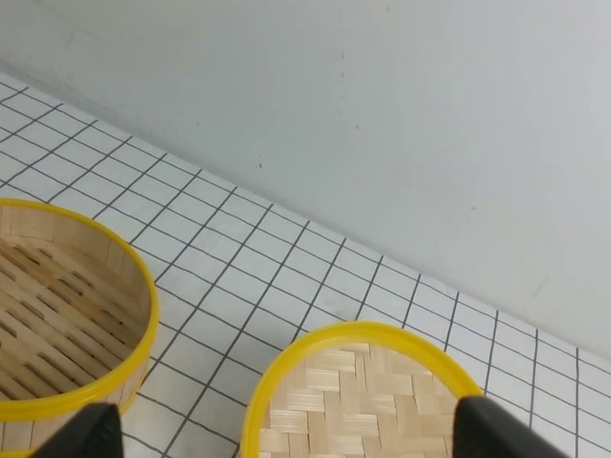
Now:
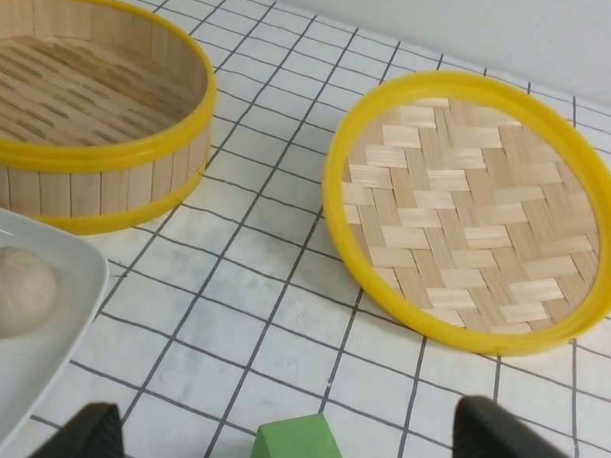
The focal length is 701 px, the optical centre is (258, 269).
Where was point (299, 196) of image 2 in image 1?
[224, 422]
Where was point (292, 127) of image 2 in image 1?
[230, 337]
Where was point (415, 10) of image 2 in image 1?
[362, 214]
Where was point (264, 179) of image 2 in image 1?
[194, 399]
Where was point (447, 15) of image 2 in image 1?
[389, 223]
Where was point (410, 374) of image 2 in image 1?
out of view
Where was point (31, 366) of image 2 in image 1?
out of view
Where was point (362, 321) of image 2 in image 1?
out of view
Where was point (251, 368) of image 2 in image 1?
out of view
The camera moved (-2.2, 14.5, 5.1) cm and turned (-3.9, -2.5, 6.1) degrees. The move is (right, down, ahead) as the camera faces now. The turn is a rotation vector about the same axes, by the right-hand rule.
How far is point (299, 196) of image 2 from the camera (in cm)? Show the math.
Same point in image 1: (224, 422)
Lens distortion: small
Corrected for the turn = (224, 422) rotated by (3.9, 2.5, -6.1) degrees = (269, 374)
Shift in y = 374 - 196 = 178 px
Pixels from centre = 374 - 269 = 105 px
Depth = (focal length × move down - pixels from centre × move ahead) / shift = (701 × 14.5 - 105 × 5.1) / 178 = (10164.5 - 535.5) / 178 = 9629 / 178 = 54.1 cm
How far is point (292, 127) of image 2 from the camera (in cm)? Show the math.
Same point in image 1: (230, 337)
Lens distortion: small
Corrected for the turn = (230, 337) rotated by (3.9, 2.5, -6.1) degrees = (265, 290)
Shift in y = 290 - 127 = 163 px
Pixels from centre = 290 - 269 = 21 px
Depth = (focal length × move down - pixels from centre × move ahead) / shift = (701 × 14.5 - 21 × 5.1) / 163 = (10164.5 - 107.1) / 163 = 10057.4 / 163 = 61.7 cm
